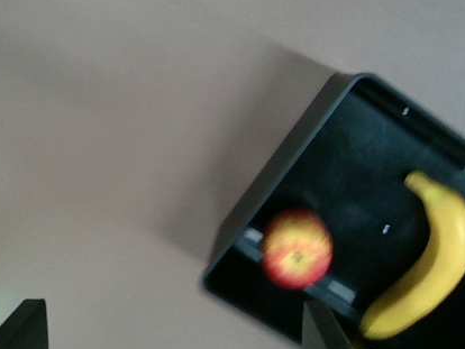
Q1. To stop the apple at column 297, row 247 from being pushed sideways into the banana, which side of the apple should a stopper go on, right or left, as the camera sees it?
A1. right

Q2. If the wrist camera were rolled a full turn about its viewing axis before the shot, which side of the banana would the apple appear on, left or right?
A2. left

